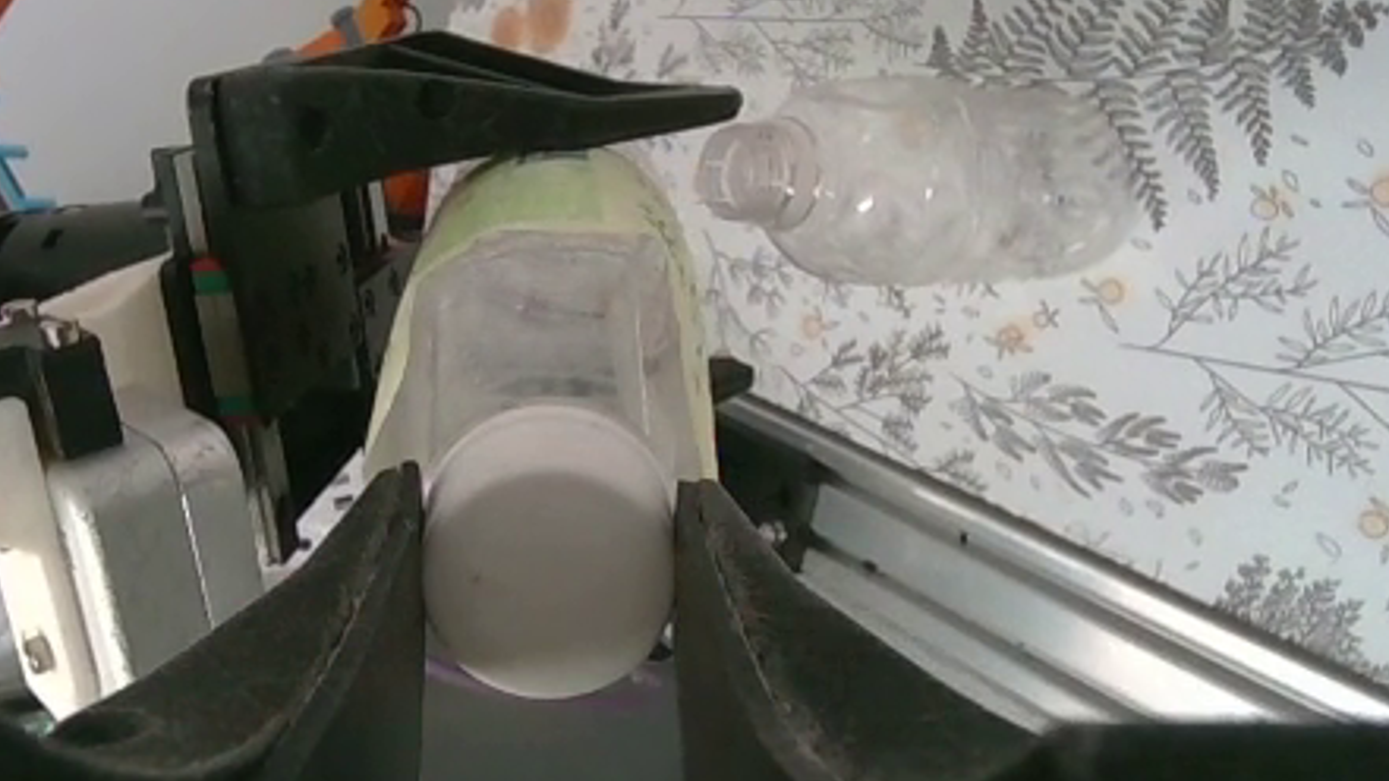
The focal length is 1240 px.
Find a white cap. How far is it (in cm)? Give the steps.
Location: (549, 502)
Opposite edges: (549, 404), (549, 697)
Apparent span = 697 - 404 = 293 px
Actual span ≈ 3.4 cm
Depth = focal length * actual span / apparent span = 1240 * 3.4 / 293 = 14.4 cm
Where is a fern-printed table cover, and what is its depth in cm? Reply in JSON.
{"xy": [1299, 407], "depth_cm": 37.4}
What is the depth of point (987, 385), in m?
0.462
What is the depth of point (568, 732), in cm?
68.5
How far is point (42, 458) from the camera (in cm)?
16.7
